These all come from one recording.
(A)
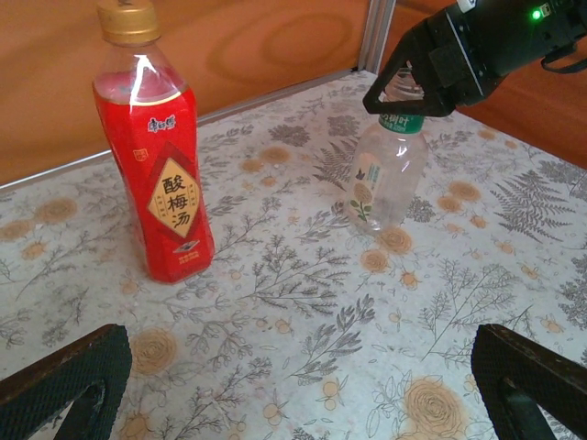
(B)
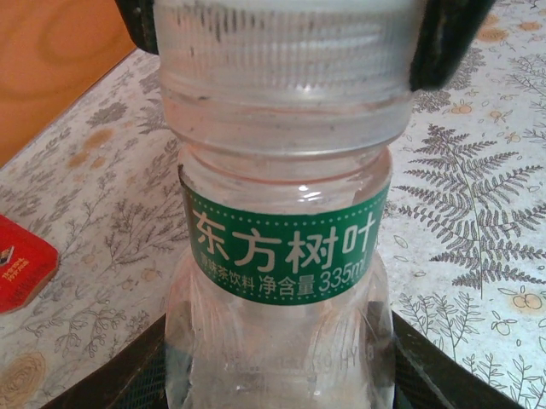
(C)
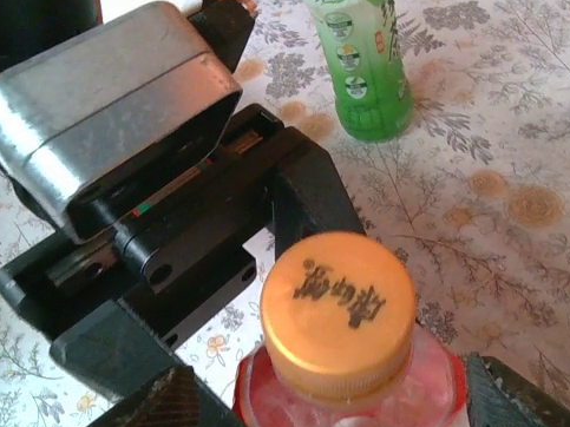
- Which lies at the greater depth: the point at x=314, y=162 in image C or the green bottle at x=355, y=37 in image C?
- Probably the green bottle at x=355, y=37 in image C.
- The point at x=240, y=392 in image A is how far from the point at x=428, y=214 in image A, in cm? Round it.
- Close to 29cm.
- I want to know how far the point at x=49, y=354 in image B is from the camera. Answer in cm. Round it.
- 23cm, roughly.
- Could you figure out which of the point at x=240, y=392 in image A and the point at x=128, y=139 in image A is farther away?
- The point at x=240, y=392 in image A is farther.
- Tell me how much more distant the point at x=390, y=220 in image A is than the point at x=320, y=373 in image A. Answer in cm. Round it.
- Roughly 11cm.
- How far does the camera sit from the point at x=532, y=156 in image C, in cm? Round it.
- About 35cm.
